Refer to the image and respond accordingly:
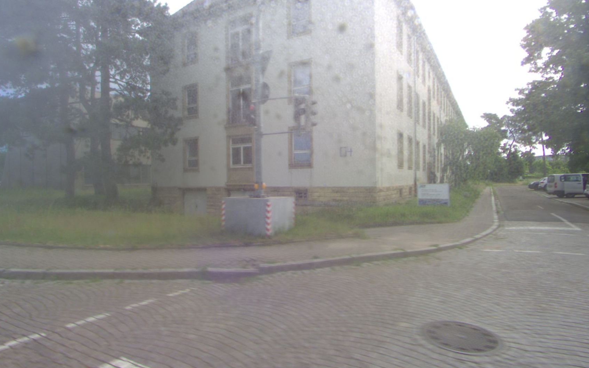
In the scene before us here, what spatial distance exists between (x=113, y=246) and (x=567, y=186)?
32644mm

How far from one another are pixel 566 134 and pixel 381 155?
38.8 ft

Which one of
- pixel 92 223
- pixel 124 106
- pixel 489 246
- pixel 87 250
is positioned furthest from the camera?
pixel 124 106

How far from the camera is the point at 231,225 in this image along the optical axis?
862cm

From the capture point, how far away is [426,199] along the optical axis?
1566 cm

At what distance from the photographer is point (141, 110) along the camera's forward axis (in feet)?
58.5

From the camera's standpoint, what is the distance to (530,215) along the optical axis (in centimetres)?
1457

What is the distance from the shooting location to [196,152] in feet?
79.2

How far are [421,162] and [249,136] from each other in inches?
578

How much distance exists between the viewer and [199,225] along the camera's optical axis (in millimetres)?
8833

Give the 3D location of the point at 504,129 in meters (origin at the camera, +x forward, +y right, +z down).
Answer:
(75.00, 45.01, -11.21)

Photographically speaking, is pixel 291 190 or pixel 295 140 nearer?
pixel 291 190

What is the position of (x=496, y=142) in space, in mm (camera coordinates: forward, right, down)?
(31731, 18365, -3620)

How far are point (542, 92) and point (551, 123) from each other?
2.20 m

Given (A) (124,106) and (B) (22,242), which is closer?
(B) (22,242)

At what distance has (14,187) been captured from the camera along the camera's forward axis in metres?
30.4

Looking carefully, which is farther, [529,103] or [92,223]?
[529,103]

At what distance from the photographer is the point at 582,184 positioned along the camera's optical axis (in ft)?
90.1

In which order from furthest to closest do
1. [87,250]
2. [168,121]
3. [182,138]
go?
[182,138] > [168,121] > [87,250]

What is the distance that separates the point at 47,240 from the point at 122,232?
5.29 ft

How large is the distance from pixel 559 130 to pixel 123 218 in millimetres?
22492

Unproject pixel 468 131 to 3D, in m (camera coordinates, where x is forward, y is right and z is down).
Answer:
(32.47, 16.19, -4.72)

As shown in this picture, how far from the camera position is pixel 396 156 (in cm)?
2027
